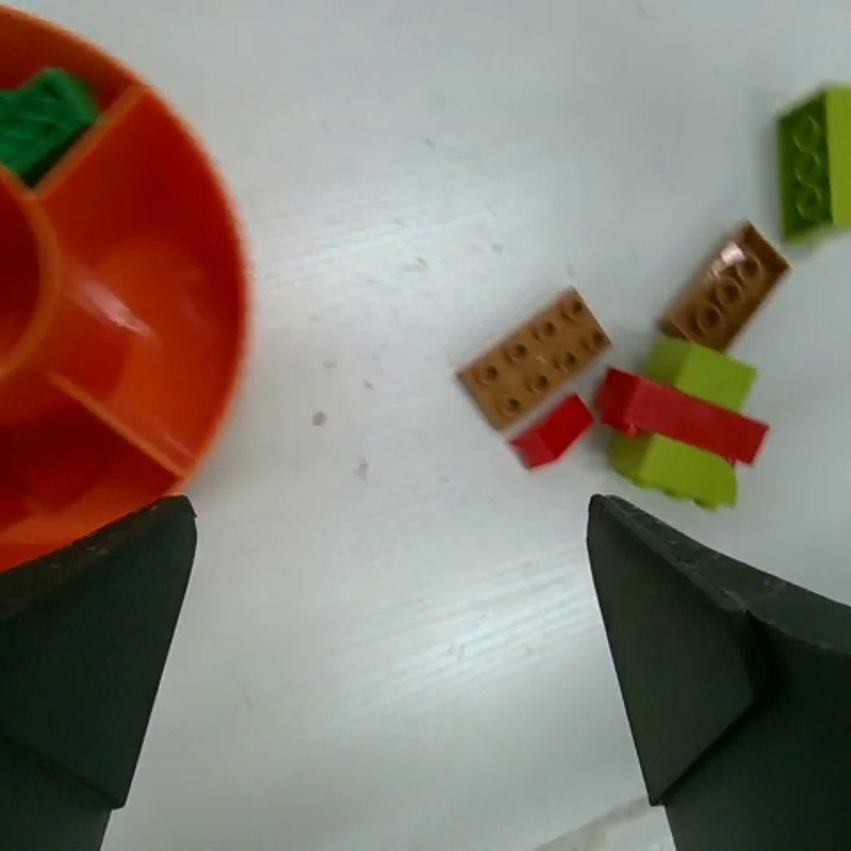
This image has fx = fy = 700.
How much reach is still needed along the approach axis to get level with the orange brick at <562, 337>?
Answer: About 5.4 inches.
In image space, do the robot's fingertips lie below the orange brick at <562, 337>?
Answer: Yes.
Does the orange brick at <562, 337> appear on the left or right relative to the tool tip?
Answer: Right.
